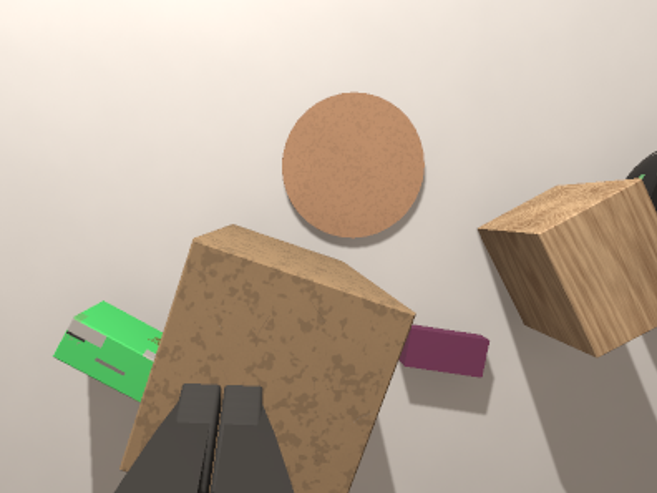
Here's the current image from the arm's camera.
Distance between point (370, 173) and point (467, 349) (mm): 132 millimeters
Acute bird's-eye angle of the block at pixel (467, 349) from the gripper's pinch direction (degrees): 6 deg
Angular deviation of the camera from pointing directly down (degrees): 7 deg
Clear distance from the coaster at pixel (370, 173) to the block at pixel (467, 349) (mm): 65 millimeters
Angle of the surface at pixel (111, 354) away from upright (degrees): 90 deg
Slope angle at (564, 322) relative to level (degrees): 90 deg
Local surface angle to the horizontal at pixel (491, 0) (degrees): 0 deg
